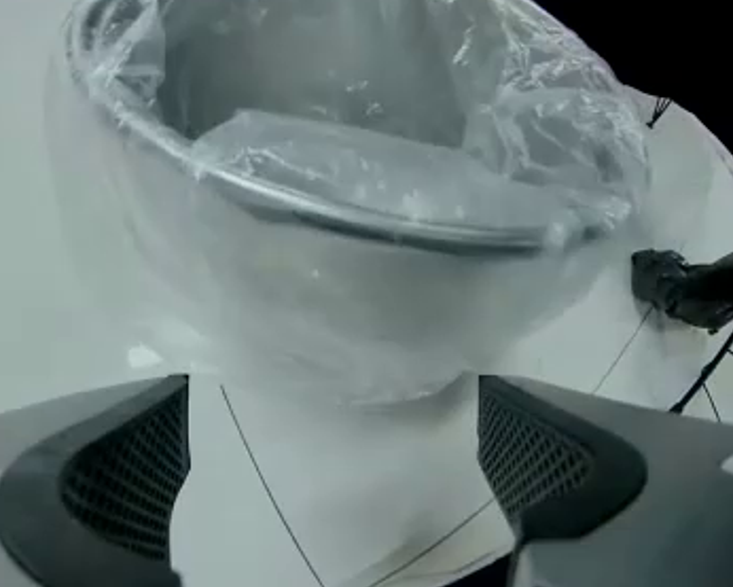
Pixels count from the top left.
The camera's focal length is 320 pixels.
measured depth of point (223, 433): 11.8 in
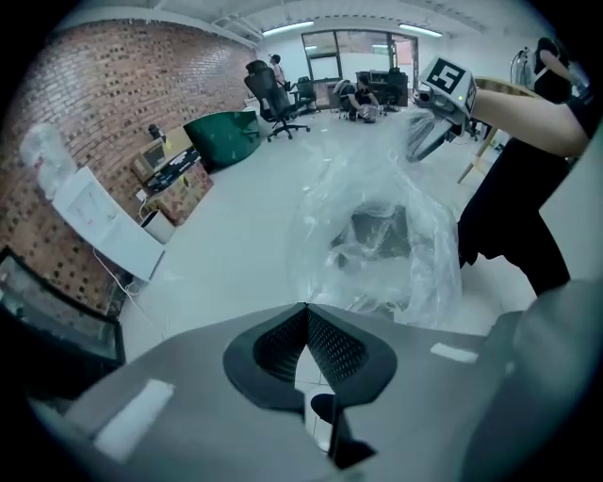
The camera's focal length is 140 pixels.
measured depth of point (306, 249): 25.3 in
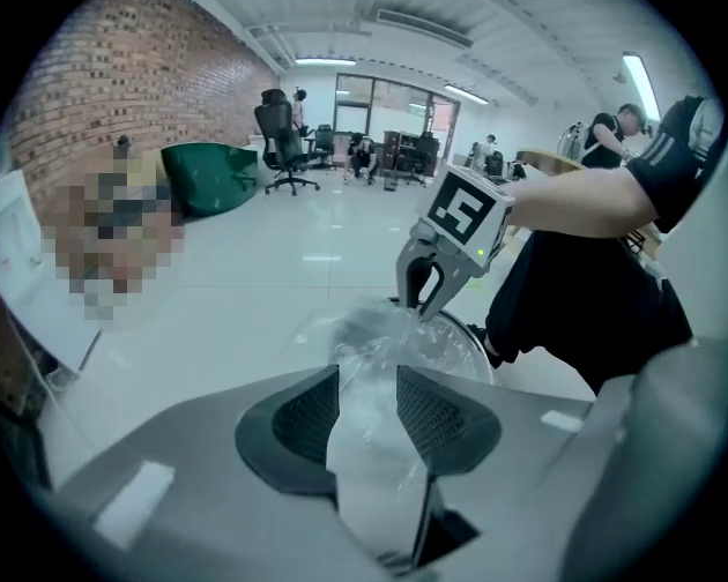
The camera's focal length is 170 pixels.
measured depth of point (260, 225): 43.9 in
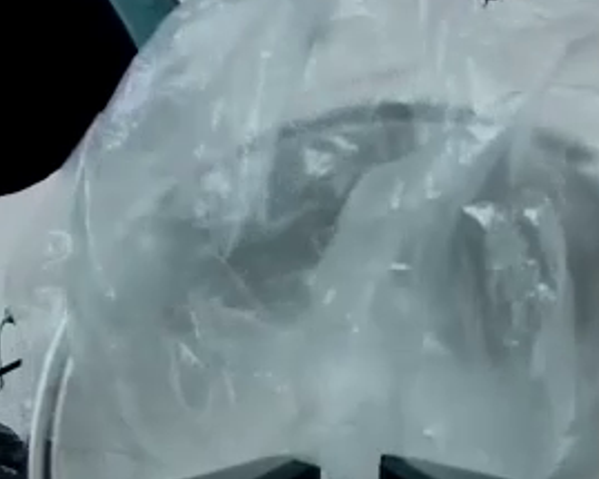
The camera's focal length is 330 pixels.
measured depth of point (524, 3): 28.5 in
